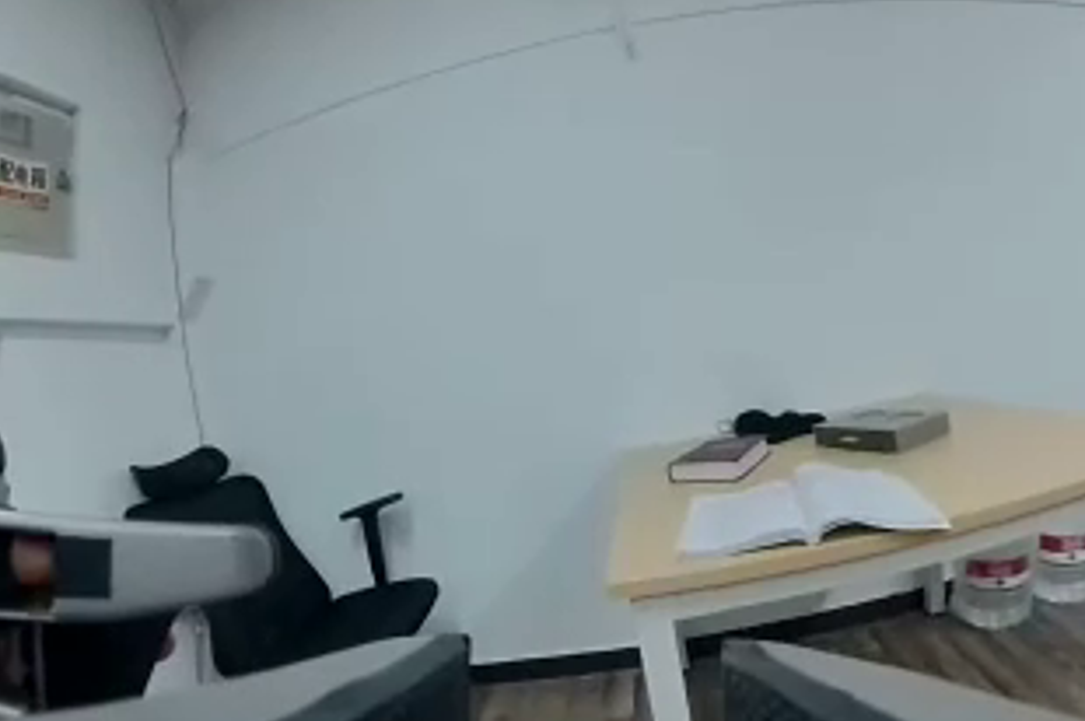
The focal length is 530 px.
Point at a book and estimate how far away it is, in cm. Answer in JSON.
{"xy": [824, 498], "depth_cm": 69.2}
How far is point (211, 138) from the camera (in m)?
1.623
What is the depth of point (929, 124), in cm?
150.2
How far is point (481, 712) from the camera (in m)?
1.544
